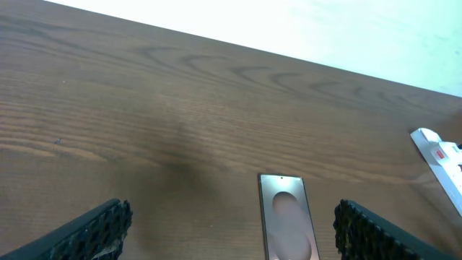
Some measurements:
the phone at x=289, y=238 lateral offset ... 80 millimetres right
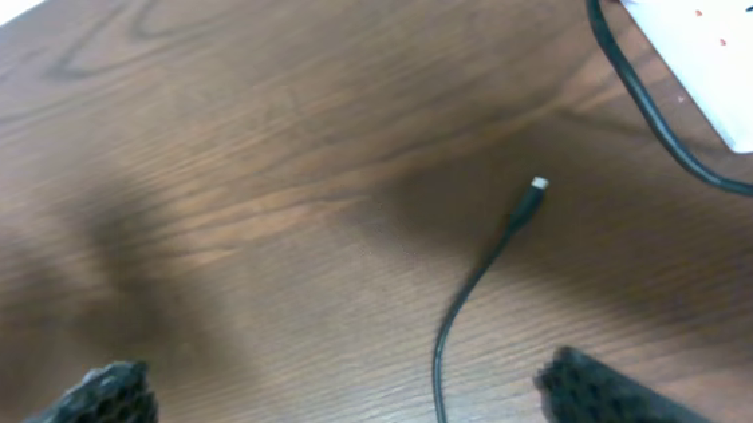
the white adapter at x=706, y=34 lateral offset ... 206 millimetres right
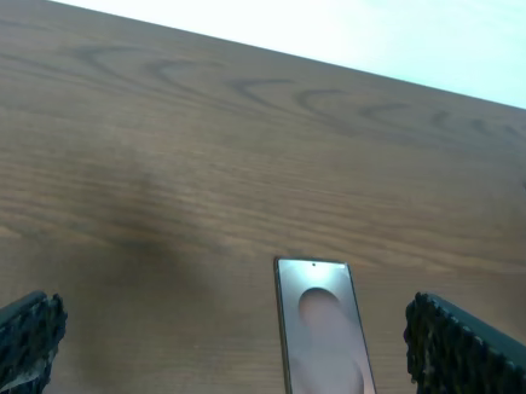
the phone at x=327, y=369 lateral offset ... 76 millimetres right
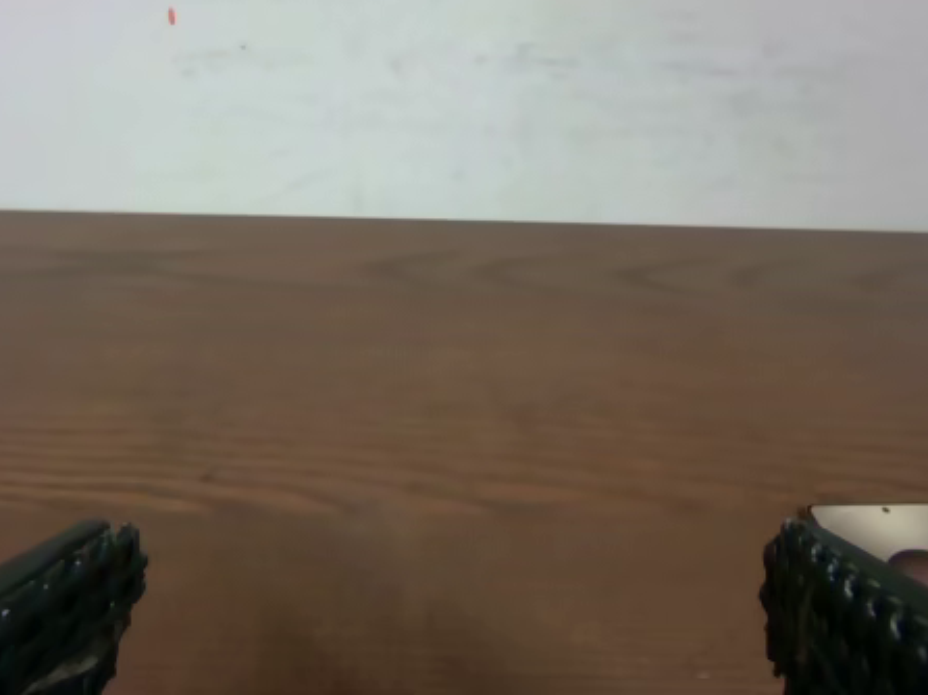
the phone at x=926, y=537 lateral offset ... 218 millimetres right
